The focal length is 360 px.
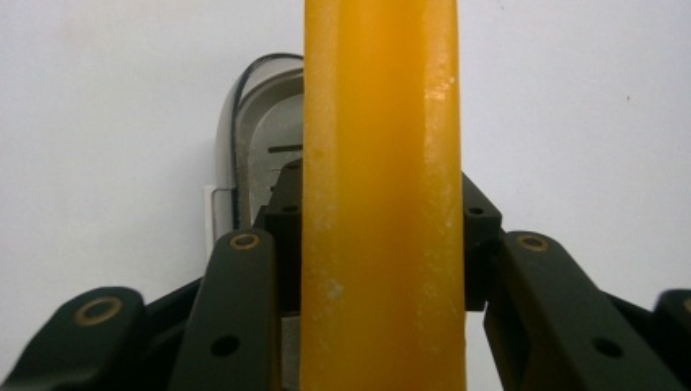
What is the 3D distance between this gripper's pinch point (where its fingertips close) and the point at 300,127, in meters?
0.050

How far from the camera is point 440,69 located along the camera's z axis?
7.4cm

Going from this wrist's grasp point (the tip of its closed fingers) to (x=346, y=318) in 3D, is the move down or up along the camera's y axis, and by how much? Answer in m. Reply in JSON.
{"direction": "down", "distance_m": 0.029}

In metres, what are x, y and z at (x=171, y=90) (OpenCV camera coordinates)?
(-0.083, -0.050, 0.168)

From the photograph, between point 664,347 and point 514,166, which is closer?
point 664,347

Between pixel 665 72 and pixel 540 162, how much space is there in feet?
0.426

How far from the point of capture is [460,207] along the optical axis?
75 millimetres

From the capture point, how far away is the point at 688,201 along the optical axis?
0.226 metres

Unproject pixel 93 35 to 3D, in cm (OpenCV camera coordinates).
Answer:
(-11.8, -7.6, 16.5)

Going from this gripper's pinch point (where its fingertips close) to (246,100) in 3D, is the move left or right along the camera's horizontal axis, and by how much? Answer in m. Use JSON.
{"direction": "left", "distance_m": 0.043}

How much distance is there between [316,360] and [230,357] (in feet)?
0.089

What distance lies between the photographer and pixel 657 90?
23.7cm

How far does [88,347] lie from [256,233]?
3.7 centimetres

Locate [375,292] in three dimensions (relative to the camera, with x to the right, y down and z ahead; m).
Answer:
(0.006, 0.019, 0.071)

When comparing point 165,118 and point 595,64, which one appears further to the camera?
point 595,64

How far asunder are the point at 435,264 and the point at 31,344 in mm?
68

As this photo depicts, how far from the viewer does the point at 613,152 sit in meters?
0.220

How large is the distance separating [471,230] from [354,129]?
3.6 cm

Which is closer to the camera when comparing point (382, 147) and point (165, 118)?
point (382, 147)

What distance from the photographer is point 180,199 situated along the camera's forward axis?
0.161 metres

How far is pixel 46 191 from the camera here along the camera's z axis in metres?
0.150

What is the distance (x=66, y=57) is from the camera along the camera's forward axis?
160 mm

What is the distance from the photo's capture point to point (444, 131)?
7.3cm

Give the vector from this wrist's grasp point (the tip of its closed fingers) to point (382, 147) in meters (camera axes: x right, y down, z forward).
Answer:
(0.003, -0.005, -0.035)

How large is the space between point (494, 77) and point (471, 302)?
16.6 centimetres

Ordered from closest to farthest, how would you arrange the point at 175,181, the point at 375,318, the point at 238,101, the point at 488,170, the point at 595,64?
the point at 375,318
the point at 238,101
the point at 175,181
the point at 488,170
the point at 595,64

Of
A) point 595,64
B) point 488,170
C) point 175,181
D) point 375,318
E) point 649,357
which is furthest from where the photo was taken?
point 595,64
